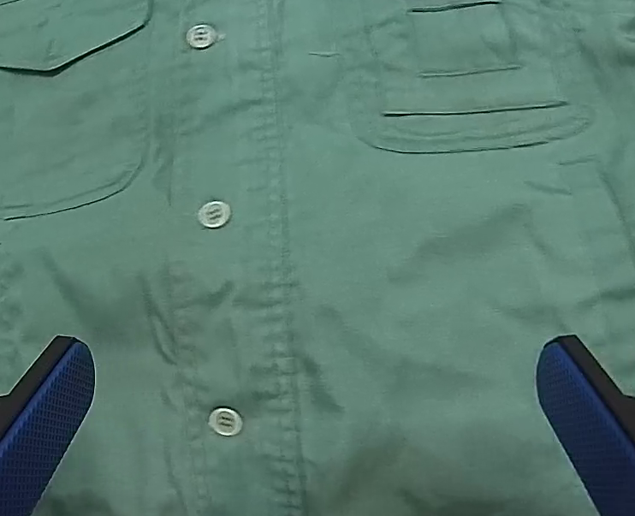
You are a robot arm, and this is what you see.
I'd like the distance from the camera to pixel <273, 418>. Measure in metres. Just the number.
0.243
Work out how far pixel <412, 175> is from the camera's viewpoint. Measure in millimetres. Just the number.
253
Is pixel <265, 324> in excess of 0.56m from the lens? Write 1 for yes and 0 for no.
0
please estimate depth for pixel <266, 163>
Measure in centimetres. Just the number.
26.7
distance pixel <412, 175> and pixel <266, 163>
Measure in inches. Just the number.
2.9
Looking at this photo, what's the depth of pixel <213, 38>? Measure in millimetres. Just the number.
279
